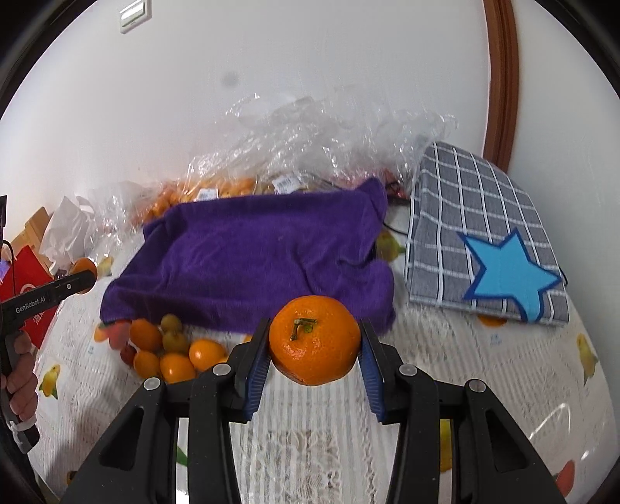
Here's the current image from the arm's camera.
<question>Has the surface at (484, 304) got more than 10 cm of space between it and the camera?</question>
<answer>Yes</answer>
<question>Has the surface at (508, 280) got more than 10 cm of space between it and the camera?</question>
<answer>Yes</answer>
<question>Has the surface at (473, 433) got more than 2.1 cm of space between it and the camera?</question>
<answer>Yes</answer>
